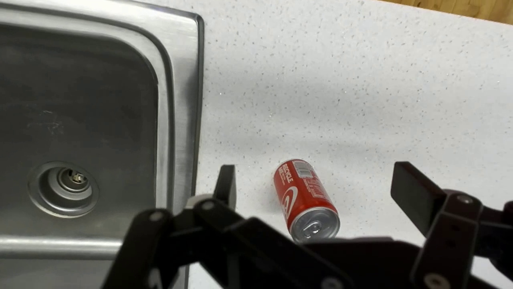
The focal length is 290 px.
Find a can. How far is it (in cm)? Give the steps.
Pixel: (298, 189)
Edge pixels: (282, 208), (327, 194)
Size in pixels = sqrt((327 - 282)^2 + (208 - 194)^2) = 47 px
Physical size: about 5.3 cm
Distance from the camera = focal length * physical size / size in pixels = 290 * 5.3 / 47 = 32.7 cm
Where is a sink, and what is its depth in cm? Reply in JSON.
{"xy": [100, 104], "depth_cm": 44.9}
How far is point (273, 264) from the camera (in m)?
0.080
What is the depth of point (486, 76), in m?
0.376
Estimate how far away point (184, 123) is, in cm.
33.5
